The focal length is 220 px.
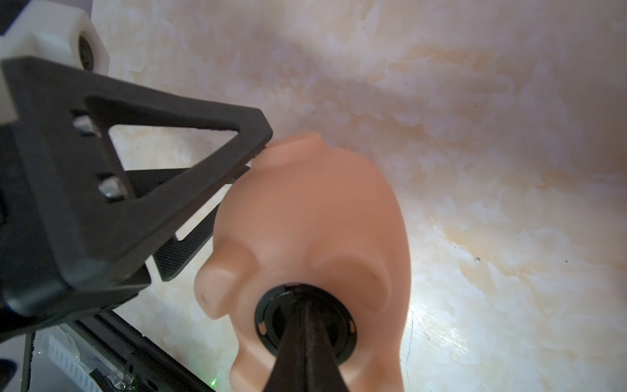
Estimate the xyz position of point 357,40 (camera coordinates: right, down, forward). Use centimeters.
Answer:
(3.9, -10.2, 16.3)

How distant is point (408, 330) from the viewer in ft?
0.545

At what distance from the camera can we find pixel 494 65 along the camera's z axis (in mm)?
139

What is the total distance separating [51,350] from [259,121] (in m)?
0.458

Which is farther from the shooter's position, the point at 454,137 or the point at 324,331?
the point at 454,137

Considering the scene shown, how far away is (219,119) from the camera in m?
0.094

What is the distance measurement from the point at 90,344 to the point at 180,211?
360mm

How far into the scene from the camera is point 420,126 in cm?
15.4

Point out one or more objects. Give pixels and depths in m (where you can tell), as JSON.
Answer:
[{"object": "black plug", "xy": [267, 327], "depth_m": 0.088}, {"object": "peach-pink bank", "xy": [315, 210]}]

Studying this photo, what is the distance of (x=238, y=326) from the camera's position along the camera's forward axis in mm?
90

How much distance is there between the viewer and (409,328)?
0.544 feet

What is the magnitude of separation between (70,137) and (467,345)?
23.5 cm

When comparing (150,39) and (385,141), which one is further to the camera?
(150,39)

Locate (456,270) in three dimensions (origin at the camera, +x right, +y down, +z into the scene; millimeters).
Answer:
(106, 54, 154)

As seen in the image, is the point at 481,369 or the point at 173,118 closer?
the point at 173,118

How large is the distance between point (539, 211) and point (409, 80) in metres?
0.114

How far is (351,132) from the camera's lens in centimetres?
16.9

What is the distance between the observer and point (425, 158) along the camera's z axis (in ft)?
0.508
